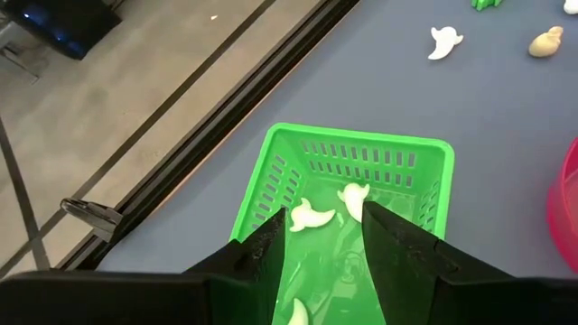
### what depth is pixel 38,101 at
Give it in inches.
The depth is 86.4 inches.

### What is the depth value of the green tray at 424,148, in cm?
The green tray at 424,148 sits about 16.1 centimeters away.

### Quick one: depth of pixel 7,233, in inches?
I'd say 67.4 inches.

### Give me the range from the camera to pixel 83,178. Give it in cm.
About 167.3 centimeters.

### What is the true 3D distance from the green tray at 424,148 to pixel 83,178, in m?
I'd say 1.980 meters.

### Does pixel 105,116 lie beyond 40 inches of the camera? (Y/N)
Y

